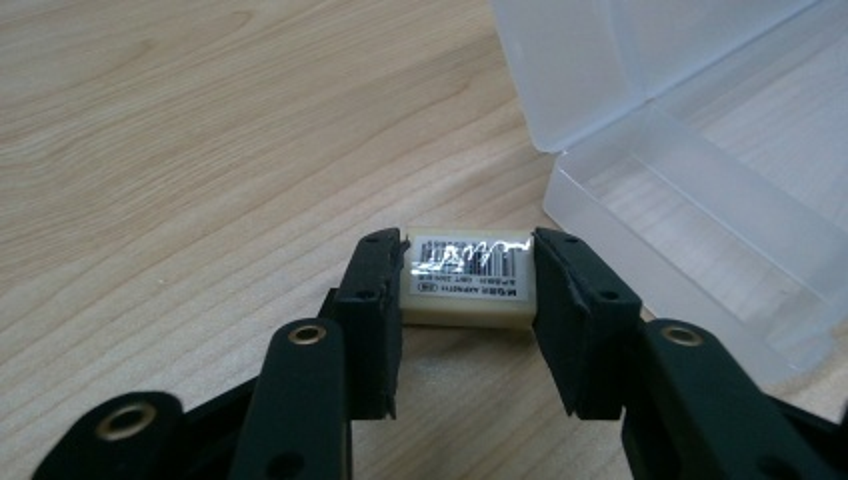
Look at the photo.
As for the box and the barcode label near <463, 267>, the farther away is the box.
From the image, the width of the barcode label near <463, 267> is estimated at 1.3 centimetres.
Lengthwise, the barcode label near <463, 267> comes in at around 2.5 centimetres.
